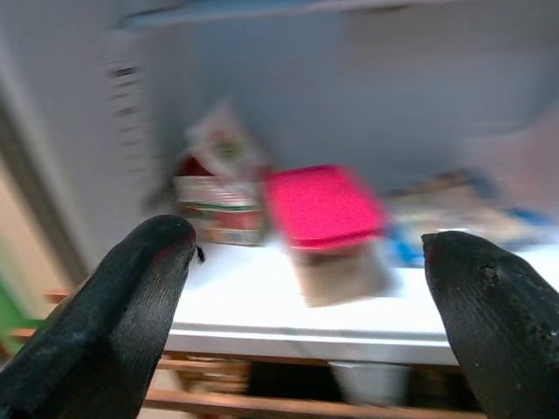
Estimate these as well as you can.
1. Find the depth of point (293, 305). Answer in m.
About 0.300 metres from the camera.
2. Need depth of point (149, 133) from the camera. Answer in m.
Point (149, 133) sits about 0.307 metres away.
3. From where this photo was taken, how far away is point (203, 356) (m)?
Close to 0.301 metres.
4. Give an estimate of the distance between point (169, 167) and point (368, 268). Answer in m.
Approximately 0.202 metres.
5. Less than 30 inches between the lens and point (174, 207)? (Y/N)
Y
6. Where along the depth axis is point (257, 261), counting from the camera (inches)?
13.6 inches from the camera.
